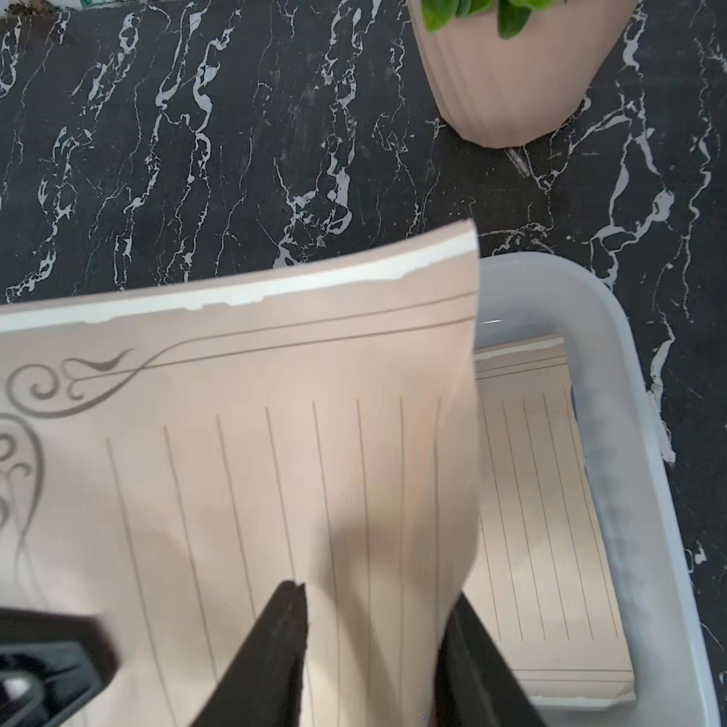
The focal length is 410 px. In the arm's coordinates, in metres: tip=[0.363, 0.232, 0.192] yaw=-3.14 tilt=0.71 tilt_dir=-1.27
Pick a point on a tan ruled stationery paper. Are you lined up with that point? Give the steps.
Tan ruled stationery paper: at (142, 452)
Going straight down, the gripper lands at: (438, 511)
Error right in the picture ≈ -0.058 m
Error up in the picture ≈ 0.031 m
Picture right, in the arm's axes = (cos(yaw), sin(yaw)) = (cos(-3.14), sin(-3.14)) = (-1.000, -0.002)
Picture up, in the arm's axes = (-sin(yaw), cos(yaw)) = (0.002, -1.000)
Move = error right × picture right + error up × picture up = -0.058 × (-1.000, -0.002) + 0.031 × (0.002, -1.000) = (0.058, -0.031) m
Goal = tip + move = (0.363, 0.232) + (0.058, -0.031) = (0.421, 0.201) m
Length of the move = √(0.058² + (-0.031)²) = 0.066 m
Lined up (within 0.02 m)? 0.066 ≥ 0.02, so no
